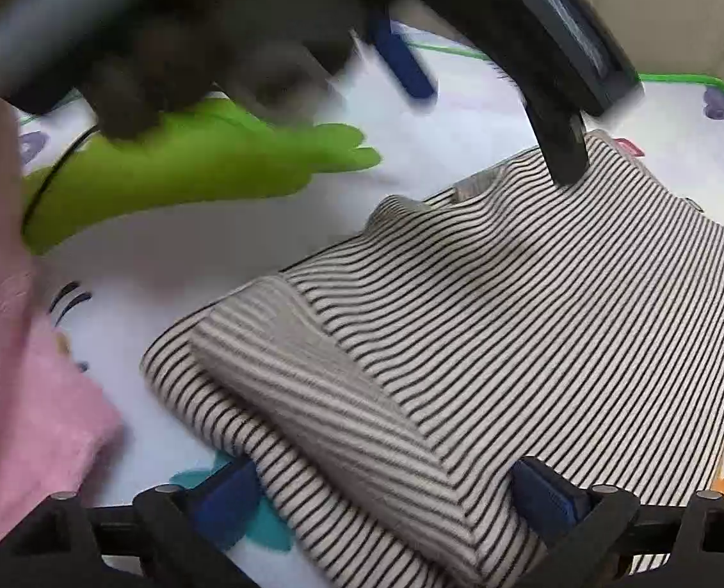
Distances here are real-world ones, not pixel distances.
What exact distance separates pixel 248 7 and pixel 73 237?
172mm

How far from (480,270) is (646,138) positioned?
16.37 inches

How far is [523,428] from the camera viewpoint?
0.510ft

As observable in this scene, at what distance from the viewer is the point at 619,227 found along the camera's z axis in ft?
0.778

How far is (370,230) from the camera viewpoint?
22.6cm

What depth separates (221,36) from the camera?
0.380 ft

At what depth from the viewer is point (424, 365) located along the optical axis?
0.170m

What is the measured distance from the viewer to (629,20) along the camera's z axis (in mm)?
498

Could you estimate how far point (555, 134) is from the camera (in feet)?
0.473

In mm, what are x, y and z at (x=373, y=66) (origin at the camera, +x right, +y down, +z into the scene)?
(9, -238, 460)

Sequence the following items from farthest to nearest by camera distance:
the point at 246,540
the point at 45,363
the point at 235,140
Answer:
1. the point at 235,140
2. the point at 45,363
3. the point at 246,540

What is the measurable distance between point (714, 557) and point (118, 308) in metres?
0.222

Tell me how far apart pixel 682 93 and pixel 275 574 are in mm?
661

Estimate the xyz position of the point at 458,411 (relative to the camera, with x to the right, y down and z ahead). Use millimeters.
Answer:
(33, 40, 157)

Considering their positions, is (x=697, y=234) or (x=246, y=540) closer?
(x=246, y=540)

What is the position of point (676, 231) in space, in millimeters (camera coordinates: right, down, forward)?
(187, -43, 241)

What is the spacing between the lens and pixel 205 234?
23.8cm

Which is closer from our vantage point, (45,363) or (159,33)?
(159,33)

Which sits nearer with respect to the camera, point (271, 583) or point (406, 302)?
point (271, 583)

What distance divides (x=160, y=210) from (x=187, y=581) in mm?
222

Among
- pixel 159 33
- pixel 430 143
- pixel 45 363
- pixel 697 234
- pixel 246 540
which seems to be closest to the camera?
pixel 159 33

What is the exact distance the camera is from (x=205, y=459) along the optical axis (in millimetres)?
154

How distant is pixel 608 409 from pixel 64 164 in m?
0.325
